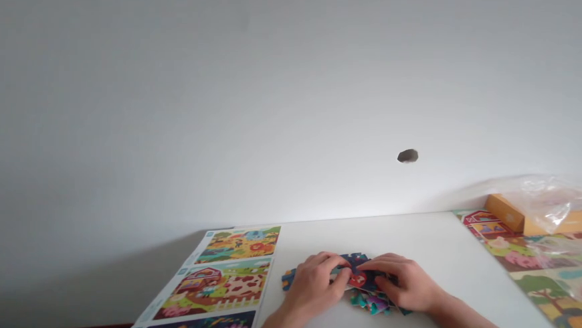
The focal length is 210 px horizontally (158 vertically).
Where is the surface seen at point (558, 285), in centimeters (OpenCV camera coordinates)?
(41.4, 24.9, 18.0)

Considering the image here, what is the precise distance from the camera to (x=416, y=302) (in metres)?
0.206

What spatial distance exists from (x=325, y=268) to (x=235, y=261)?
0.223 metres

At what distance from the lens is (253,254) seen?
1.482ft

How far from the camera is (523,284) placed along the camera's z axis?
20.2cm

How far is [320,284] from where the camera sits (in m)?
0.270

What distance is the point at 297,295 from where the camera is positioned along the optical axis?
270 millimetres

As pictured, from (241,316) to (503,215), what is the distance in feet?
1.902

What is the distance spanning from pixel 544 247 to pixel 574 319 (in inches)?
6.11

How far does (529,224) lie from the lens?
0.888 ft

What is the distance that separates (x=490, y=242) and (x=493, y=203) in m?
0.145

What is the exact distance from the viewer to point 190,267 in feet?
1.500

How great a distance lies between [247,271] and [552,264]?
1.860 feet

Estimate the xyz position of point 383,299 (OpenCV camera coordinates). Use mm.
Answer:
(130, 268, 251)

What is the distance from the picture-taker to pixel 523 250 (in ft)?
0.844

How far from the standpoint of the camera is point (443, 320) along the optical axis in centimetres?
18.1

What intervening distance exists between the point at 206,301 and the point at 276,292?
11.2 cm

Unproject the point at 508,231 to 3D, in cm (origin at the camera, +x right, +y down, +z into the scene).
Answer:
(46.4, 18.6, 31.0)
